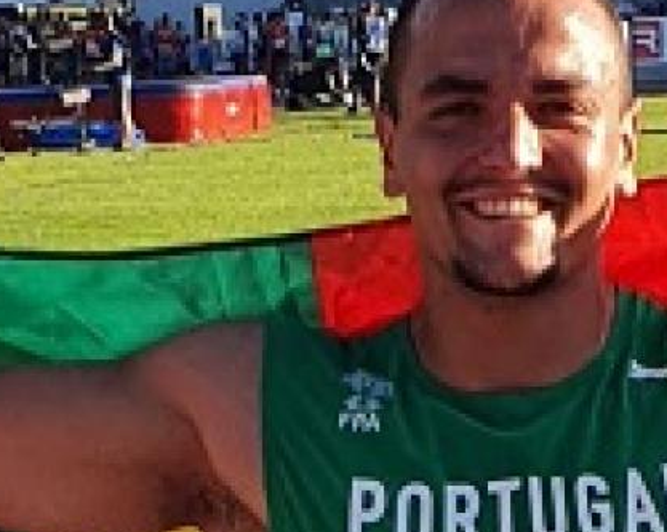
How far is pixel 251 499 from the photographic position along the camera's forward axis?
2495 mm

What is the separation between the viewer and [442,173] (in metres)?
2.36

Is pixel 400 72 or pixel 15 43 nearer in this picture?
pixel 400 72

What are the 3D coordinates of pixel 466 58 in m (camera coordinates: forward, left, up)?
(2.37, -0.14, 0.21)

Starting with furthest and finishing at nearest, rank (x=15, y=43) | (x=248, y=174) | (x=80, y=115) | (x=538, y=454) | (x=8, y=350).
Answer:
(x=15, y=43) > (x=80, y=115) > (x=248, y=174) > (x=8, y=350) > (x=538, y=454)

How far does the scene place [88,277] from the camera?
11.2 feet

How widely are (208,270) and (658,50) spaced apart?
3150 cm

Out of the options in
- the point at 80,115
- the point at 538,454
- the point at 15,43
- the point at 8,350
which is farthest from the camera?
the point at 15,43

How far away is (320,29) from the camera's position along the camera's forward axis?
34.0m

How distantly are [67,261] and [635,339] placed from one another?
1192 mm

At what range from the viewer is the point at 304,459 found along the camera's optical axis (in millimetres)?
2442

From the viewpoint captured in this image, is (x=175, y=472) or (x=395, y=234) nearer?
(x=175, y=472)

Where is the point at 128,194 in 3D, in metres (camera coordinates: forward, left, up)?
(19.96, 1.76, 0.62)

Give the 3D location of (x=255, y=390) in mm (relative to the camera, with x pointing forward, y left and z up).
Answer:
(2494, 84, -135)

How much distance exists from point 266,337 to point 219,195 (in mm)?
16949

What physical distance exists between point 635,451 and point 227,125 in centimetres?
2635

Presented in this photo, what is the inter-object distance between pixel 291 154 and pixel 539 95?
21744 millimetres

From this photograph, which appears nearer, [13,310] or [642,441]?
[642,441]

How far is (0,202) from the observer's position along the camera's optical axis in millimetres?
19683

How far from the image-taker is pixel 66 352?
3386mm

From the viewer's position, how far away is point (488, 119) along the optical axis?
2.37 m

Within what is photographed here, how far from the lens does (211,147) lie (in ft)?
85.4

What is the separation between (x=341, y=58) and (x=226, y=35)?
15.4 ft
